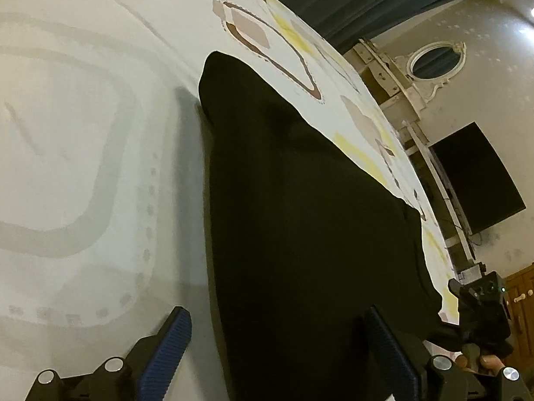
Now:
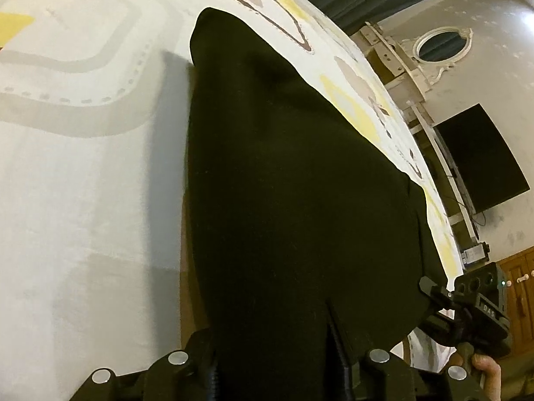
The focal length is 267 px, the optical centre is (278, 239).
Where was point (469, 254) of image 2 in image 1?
[466, 274]
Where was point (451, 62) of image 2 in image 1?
[445, 79]
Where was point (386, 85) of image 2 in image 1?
[382, 108]
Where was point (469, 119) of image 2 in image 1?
[465, 139]
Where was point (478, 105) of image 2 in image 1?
[474, 124]
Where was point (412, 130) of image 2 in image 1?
[409, 153]
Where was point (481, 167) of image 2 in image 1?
[477, 187]
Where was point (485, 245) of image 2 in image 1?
[481, 265]
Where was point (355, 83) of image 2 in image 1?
[362, 126]
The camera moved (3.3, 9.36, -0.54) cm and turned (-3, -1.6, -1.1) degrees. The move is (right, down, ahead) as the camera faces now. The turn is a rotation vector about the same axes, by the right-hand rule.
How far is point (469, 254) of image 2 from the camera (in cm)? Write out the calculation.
Same point in image 1: (466, 274)
Lens distortion: too large to triangulate
Depth ≈ 152.8 cm
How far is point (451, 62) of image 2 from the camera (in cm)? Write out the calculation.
Same point in image 1: (445, 79)
Lens distortion: too large to triangulate
Depth ≈ 178.7 cm
